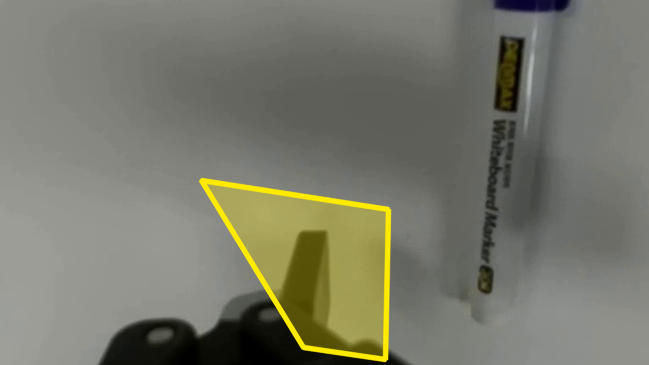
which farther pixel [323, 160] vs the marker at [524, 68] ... pixel [323, 160]
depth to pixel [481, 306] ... 7 inches
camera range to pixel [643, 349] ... 8 inches
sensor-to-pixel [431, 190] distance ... 7 inches
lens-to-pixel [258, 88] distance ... 7 inches
